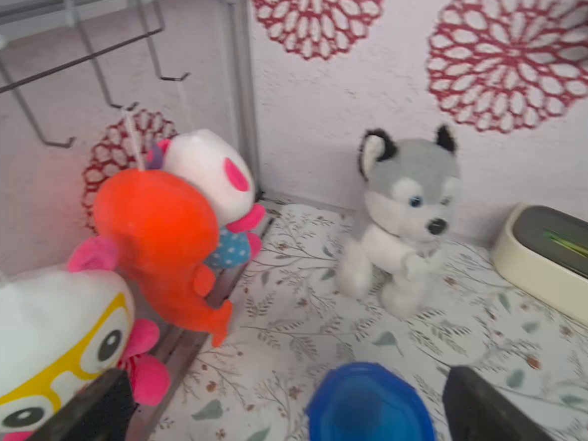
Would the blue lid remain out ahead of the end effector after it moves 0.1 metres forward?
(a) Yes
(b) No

(b)

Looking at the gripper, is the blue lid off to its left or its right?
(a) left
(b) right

(b)

